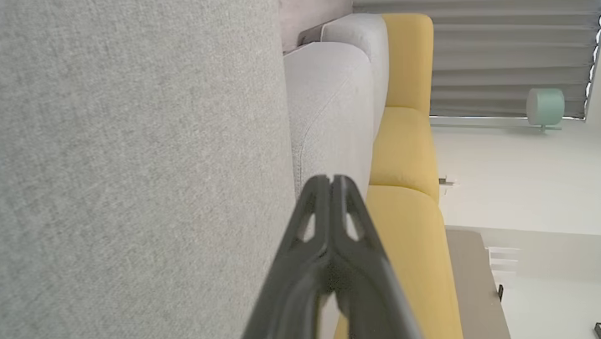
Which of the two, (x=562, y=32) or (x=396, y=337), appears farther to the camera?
(x=562, y=32)

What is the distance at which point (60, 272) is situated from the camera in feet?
0.446

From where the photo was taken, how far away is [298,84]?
84.7 centimetres

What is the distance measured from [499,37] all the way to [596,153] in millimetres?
1175

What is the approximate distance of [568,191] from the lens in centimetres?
219.4

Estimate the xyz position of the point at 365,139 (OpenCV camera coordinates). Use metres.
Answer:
(0.187, -0.087, 1.181)

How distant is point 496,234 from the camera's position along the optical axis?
1.922 meters

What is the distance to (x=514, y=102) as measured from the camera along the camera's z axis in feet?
11.083

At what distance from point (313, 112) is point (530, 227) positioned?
1.646 metres

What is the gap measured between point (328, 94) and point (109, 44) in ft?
2.359

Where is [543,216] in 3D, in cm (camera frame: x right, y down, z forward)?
(121.9, 23.5, 198.4)

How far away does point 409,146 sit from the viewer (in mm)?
2100

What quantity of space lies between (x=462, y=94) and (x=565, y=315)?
7.077ft

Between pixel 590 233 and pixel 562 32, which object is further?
pixel 562 32

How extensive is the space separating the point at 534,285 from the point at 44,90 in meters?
2.245

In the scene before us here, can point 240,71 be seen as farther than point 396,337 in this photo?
Yes

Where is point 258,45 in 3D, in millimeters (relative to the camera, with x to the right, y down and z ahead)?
(-30, -89, 295)

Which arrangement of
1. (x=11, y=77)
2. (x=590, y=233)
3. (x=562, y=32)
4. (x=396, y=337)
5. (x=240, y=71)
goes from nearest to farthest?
(x=396, y=337), (x=11, y=77), (x=240, y=71), (x=590, y=233), (x=562, y=32)

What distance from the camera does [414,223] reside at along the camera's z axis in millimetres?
1460

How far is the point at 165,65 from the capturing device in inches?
7.18

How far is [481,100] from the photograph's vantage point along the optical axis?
3.433 meters

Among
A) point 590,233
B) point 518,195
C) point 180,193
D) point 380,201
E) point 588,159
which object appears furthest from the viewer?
point 588,159
